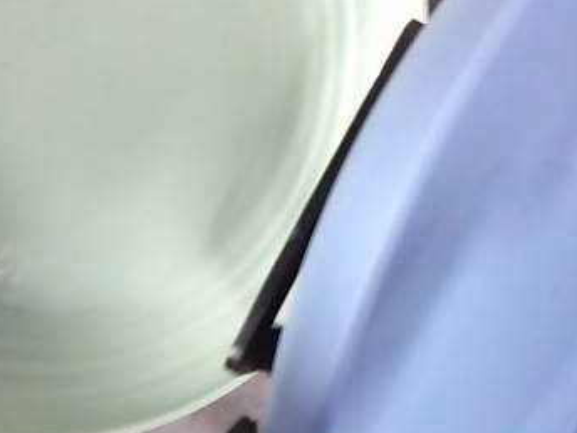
Depth comparison between the spot at pixel <151, 319> and the spot at pixel <260, 306>: which is farther? The spot at pixel <151, 319>.
Depth comparison between the spot at pixel <346, 12> and the spot at pixel <549, 20>: which is farther? The spot at pixel <346, 12>.
Depth comparison between the spot at pixel <406, 292> and the spot at pixel <517, 401>: which is farther? The spot at pixel <517, 401>.
Tell me the distance between the spot at pixel <260, 306> and the spot at pixel <406, 292>. Round it. 5 cm.
